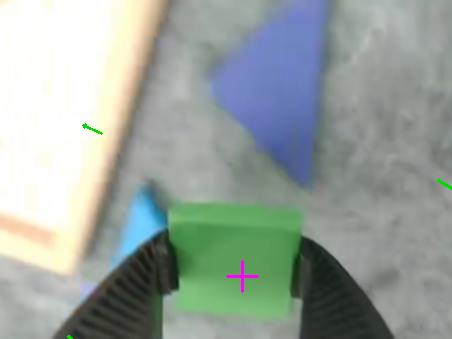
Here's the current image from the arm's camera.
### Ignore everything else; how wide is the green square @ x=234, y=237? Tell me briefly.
The green square @ x=234, y=237 is approximately 3.6 cm in width.

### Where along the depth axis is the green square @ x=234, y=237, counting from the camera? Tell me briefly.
Looking through the camera, the green square @ x=234, y=237 is about 11.6 cm away.

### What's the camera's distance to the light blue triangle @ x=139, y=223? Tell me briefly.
Relative to the camera, the light blue triangle @ x=139, y=223 sits at a depth of 14.3 cm.

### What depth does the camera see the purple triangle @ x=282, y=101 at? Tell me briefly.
The purple triangle @ x=282, y=101 sits 12.7 cm from the camera.

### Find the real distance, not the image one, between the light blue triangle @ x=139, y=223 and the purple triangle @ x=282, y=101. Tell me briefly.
The light blue triangle @ x=139, y=223 and the purple triangle @ x=282, y=101 are 6.5 cm apart.

